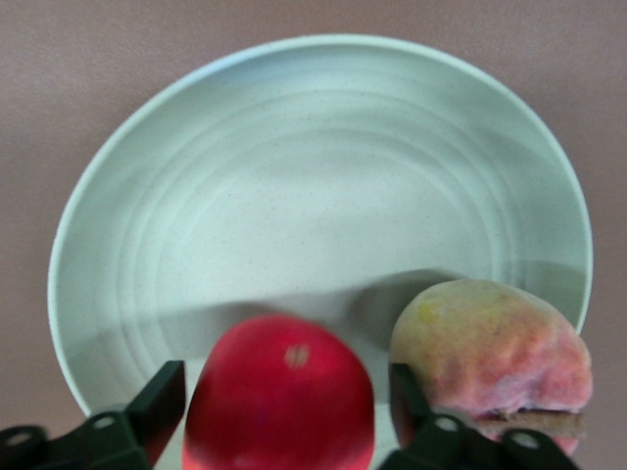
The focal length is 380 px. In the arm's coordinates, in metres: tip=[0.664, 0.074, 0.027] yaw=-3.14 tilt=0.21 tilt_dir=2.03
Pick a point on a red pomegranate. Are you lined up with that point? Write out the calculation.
Red pomegranate: at (278, 392)
Spot straight below the gripper: (291, 374)
Error right in the image ≈ -0.005 m
Error up in the image ≈ 0.018 m (measured parallel to the ground, though from here the point appears below the landing spot)
Image right, in the arm's axes = (cos(yaw), sin(yaw)) = (cos(-3.14), sin(-3.14)) = (-1.000, -0.002)
Image up, in the arm's axes = (-sin(yaw), cos(yaw)) = (0.002, -1.000)
Move = error right * image right + error up * image up = -0.005 * (-1.000, -0.002) + 0.018 * (0.002, -1.000) = (0.005, -0.018) m
Target = tip + move = (0.664, 0.074) + (0.005, -0.018) = (0.669, 0.056) m
Length of the move = sqrt(0.005^2 + (-0.018)^2) = 0.019 m
Lined up (within 0.02 m)? 0.019 < 0.02, so yes
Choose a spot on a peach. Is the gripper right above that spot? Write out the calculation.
Peach: at (490, 352)
Spot straight below the gripper: (291, 374)
Error right in the image ≈ 0.068 m
Error up in the image ≈ 0.029 m
Image right, in the arm's axes = (cos(yaw), sin(yaw)) = (cos(-3.14), sin(-3.14)) = (-1.000, -0.002)
Image up, in the arm's axes = (-sin(yaw), cos(yaw)) = (0.002, -1.000)
Move = error right * image right + error up * image up = 0.068 * (-1.000, -0.002) + 0.029 * (0.002, -1.000) = (-0.068, -0.029) m
Target = tip + move = (0.664, 0.074) + (-0.068, -0.029) = (0.596, 0.045) m
Length of the move = sqrt((-0.068)^2 + (-0.029)^2) = 0.074 m
Lined up (within 0.02 m)? 0.074 >= 0.02, so no
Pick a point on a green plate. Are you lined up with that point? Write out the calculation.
Green plate: at (294, 166)
Spot straight below the gripper: (291, 374)
Error right in the image ≈ 0.004 m
Error up in the image ≈ 0.086 m
Image right, in the arm's axes = (cos(yaw), sin(yaw)) = (cos(-3.14), sin(-3.14)) = (-1.000, -0.002)
Image up, in the arm's axes = (-sin(yaw), cos(yaw)) = (0.002, -1.000)
Move = error right * image right + error up * image up = 0.004 * (-1.000, -0.002) + 0.086 * (0.002, -1.000) = (-0.004, -0.086) m
Target = tip + move = (0.664, 0.074) + (-0.004, -0.086) = (0.660, -0.012) m
Length of the move = sqrt((-0.004)^2 + (-0.086)^2) = 0.086 m
Lined up (within 0.02 m)? 0.086 >= 0.02, so no
